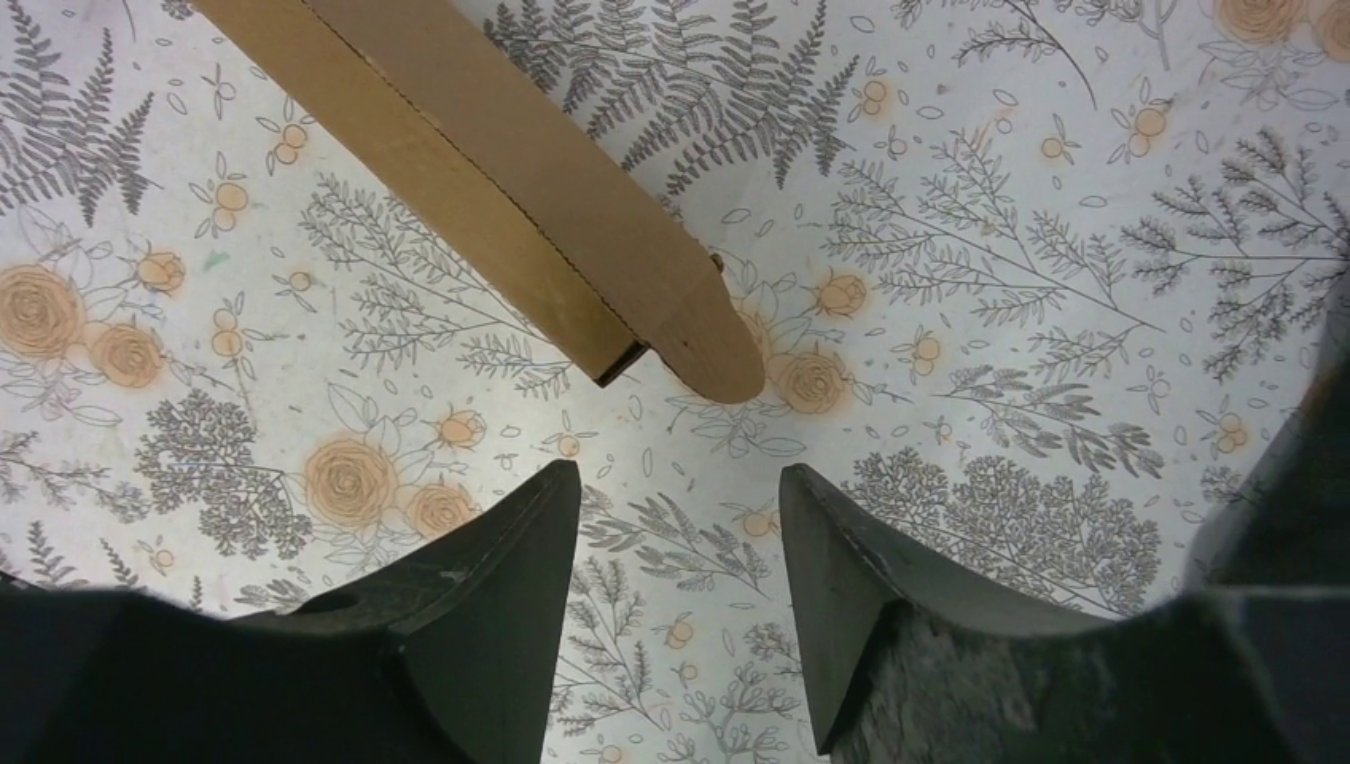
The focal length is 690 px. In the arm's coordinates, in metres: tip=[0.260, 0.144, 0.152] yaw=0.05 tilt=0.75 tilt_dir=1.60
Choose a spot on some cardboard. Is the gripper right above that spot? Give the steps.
Cardboard: at (386, 64)
Spot straight below the gripper: (678, 389)
Gap right in the image: about -0.065 m
Gap up in the image: about 0.091 m
Image right, in the arm's axes = (cos(yaw), sin(yaw)) = (cos(0.05), sin(0.05)) = (0.999, 0.050)
Image up, in the arm's axes = (-sin(yaw), cos(yaw)) = (-0.050, 0.999)
Move = gap right * image right + gap up * image up = -0.065 * (0.999, 0.050) + 0.091 * (-0.050, 0.999) = (-0.069, 0.088) m
New position = tip + move = (0.260, 0.144) + (-0.069, 0.088) = (0.191, 0.232) m
Distance to move = sqrt((-0.069)^2 + 0.088^2) = 0.112 m
Lined up (within 0.02 m)? 0.112 >= 0.02, so no
